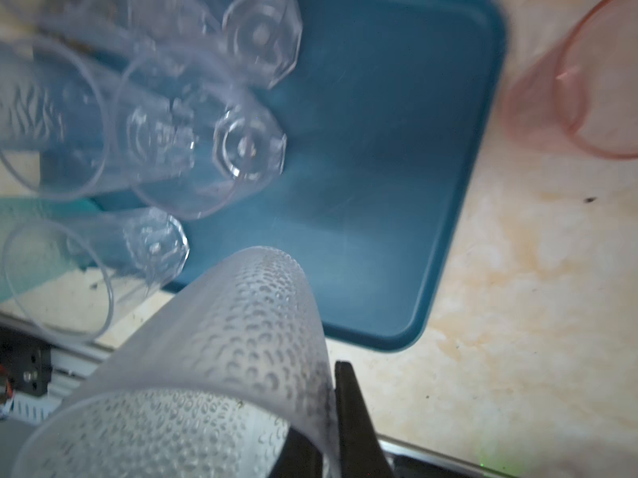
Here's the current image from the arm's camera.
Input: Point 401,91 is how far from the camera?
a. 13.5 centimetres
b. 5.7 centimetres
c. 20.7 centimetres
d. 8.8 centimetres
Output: c
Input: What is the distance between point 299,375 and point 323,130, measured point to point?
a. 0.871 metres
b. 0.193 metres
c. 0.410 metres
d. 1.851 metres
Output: b
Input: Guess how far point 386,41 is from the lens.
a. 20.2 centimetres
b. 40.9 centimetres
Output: a
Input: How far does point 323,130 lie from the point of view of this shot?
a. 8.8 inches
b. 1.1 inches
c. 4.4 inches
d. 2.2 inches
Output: a
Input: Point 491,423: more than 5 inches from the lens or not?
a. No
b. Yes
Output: b
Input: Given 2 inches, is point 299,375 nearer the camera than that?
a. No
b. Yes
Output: a
